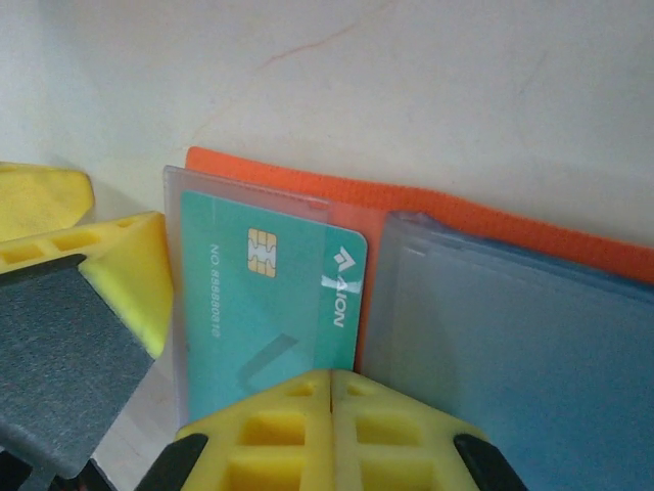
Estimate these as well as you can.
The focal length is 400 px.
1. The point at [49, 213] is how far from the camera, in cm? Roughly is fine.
17 cm.
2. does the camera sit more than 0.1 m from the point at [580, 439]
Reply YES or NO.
NO.
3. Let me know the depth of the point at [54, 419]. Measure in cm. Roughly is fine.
9 cm.
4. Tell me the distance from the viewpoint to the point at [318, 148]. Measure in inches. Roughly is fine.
4 in.
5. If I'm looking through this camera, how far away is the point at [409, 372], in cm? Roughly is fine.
9 cm.
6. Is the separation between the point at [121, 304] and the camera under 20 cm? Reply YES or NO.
YES.
